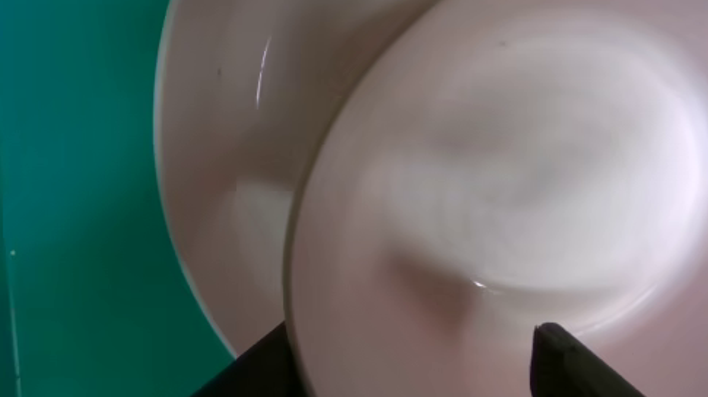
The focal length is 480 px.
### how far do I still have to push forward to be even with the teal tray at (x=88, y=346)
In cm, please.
2.8 centimetres.

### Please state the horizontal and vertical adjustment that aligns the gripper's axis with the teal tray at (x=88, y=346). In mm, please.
Left by 96 millimetres, then down by 31 millimetres.

